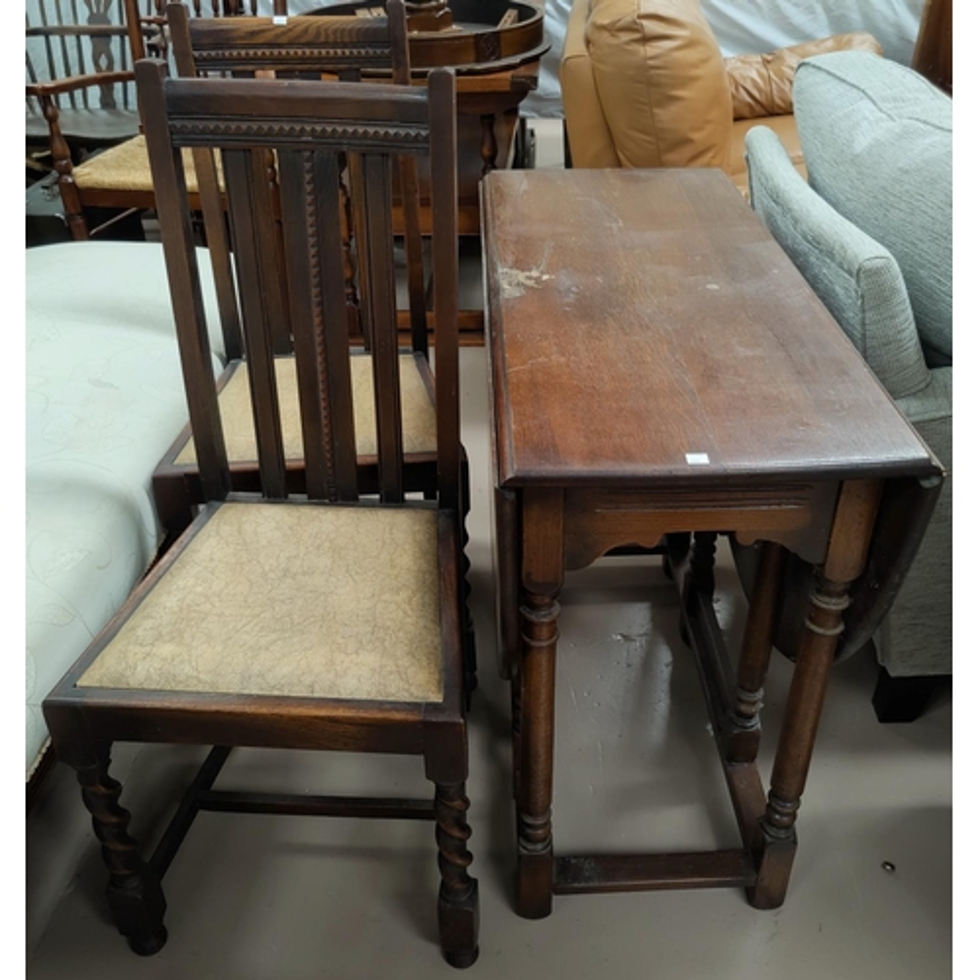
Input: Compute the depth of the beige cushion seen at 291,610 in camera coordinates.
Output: 166.6 centimetres
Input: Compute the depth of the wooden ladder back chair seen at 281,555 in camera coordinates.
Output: 174.6 centimetres
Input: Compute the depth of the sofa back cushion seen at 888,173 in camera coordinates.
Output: 187.7 centimetres
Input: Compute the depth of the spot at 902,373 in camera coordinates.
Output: 177.8 centimetres
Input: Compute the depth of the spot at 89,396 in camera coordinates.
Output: 204.3 centimetres
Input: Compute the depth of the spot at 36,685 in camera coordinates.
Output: 163.4 centimetres
